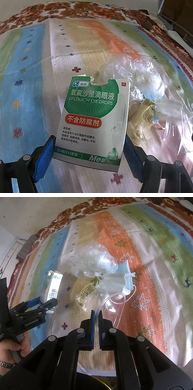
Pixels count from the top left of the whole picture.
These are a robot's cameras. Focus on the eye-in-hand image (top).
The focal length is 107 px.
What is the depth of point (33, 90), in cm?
20.0
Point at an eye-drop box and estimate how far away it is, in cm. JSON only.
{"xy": [92, 120], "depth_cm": 10.2}
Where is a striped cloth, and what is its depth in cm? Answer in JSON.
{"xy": [21, 78], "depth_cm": 21.2}
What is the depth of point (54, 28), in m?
0.346
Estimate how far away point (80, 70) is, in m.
0.233
